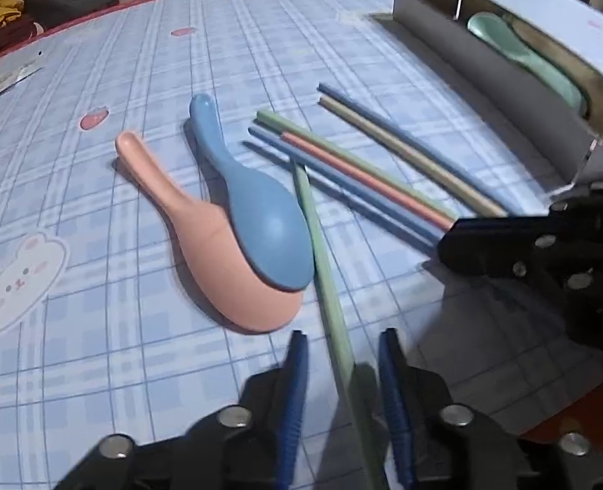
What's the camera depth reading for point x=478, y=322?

14.2 cm

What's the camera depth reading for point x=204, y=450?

6.7 cm

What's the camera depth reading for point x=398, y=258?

16.3 cm

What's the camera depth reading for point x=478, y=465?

5.7 cm

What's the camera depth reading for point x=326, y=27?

33.0 cm

